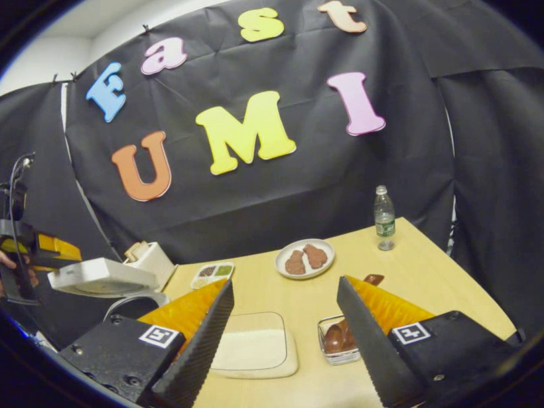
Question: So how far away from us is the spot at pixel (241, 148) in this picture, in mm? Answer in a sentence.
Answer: The camera is separated from the spot at pixel (241, 148) by 828 mm.

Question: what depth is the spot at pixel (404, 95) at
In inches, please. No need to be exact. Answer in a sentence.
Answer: The spot at pixel (404, 95) has a depth from the camera of 27 in.

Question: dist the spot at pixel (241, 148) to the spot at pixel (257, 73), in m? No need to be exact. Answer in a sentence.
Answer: The 3D distance between the spot at pixel (241, 148) and the spot at pixel (257, 73) comes to 0.38 m.

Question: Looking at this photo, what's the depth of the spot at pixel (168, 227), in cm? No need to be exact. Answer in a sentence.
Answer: Measured from the camera, the spot at pixel (168, 227) is 91 cm away.

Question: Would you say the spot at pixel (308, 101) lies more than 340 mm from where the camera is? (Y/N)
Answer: Y

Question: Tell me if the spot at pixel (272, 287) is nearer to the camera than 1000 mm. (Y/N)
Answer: Y

